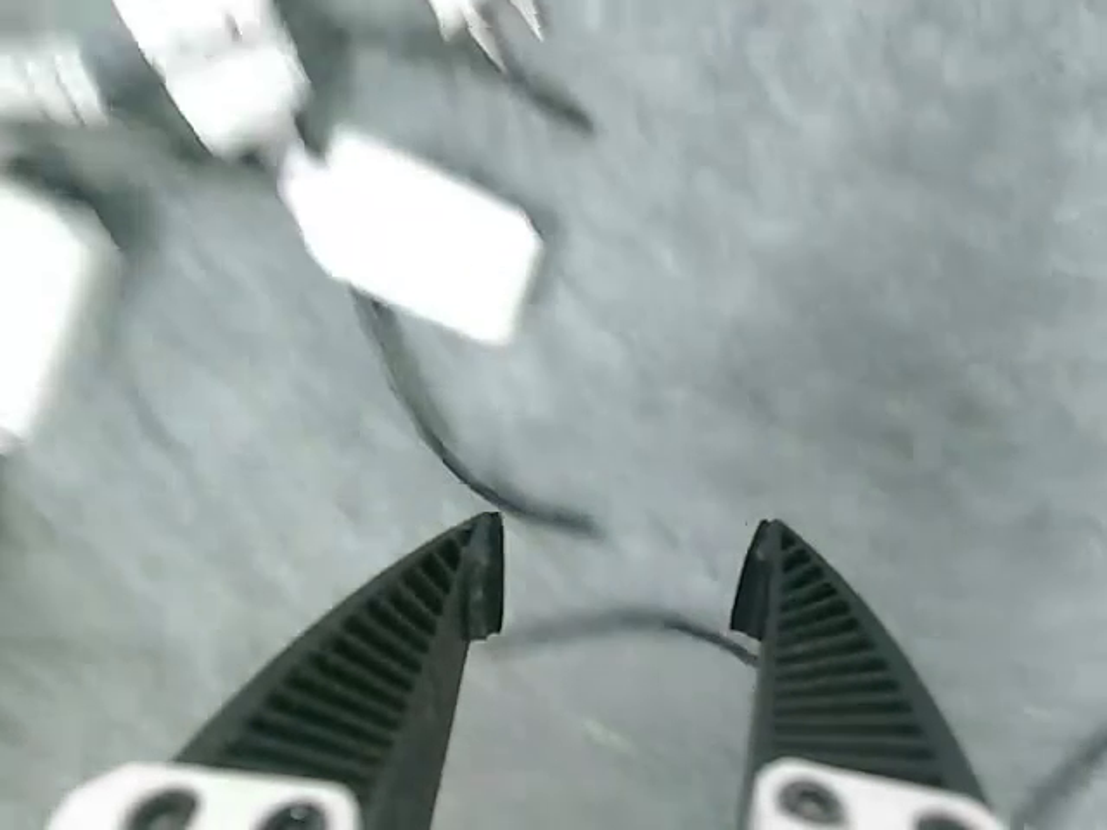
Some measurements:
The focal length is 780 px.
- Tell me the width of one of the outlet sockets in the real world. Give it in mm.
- 36 millimetres
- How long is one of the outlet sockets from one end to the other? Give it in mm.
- 68 millimetres
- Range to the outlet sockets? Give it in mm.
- 189 millimetres
